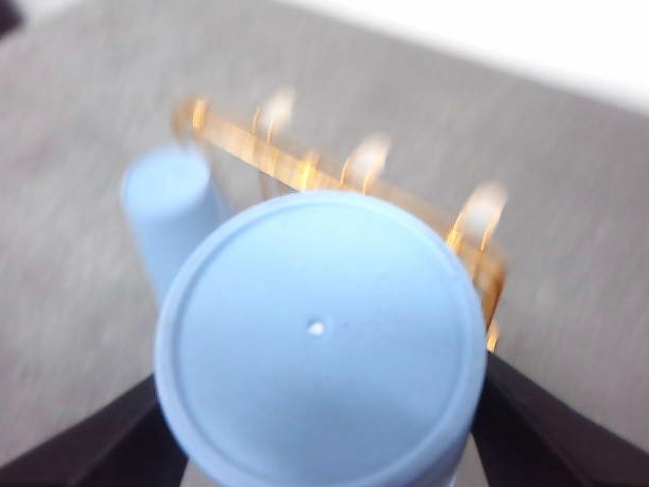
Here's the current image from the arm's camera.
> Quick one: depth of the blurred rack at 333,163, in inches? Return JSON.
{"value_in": 20.3}
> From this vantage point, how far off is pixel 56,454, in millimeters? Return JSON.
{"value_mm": 75}
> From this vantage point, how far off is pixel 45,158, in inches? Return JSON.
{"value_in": 22.3}
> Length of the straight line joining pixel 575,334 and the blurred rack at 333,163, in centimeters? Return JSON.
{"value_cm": 28.4}
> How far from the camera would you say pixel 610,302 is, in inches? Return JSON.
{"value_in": 15.1}
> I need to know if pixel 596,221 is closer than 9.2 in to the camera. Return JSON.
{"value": false}
